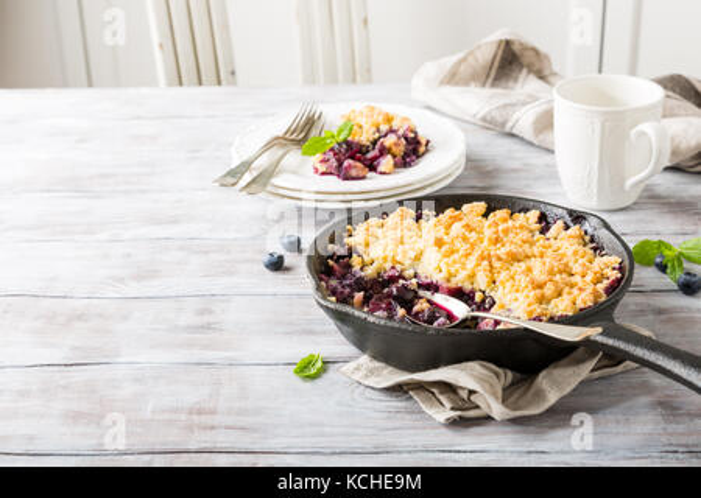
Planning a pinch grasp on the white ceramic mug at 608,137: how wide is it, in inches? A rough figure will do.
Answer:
approximately 5 inches
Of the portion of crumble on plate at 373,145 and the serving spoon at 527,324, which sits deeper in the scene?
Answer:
the portion of crumble on plate
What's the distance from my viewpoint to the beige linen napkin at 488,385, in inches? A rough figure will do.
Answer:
approximately 36 inches
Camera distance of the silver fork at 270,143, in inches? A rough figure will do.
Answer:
approximately 49 inches
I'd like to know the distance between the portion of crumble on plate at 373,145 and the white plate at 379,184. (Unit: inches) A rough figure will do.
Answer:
approximately 3 inches
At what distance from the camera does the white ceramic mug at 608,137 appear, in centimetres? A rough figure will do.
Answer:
approximately 115 centimetres
